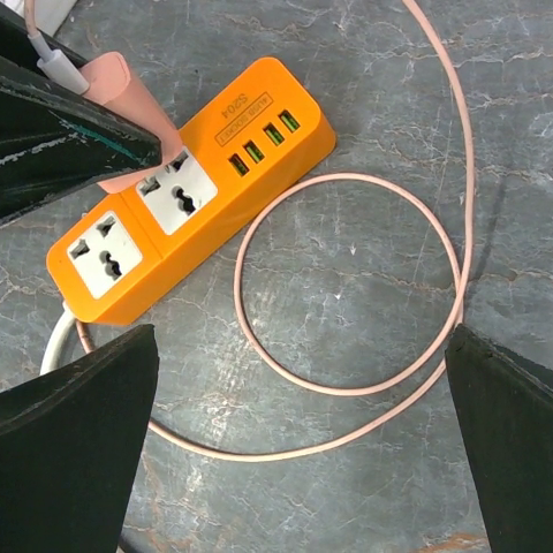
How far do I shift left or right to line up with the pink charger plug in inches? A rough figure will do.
left 3 inches

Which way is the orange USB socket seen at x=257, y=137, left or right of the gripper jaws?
left

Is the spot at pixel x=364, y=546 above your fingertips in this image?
no

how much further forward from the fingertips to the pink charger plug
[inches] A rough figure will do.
4 inches

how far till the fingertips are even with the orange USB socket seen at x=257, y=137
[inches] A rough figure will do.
5 inches

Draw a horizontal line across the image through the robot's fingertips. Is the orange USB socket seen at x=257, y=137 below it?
no

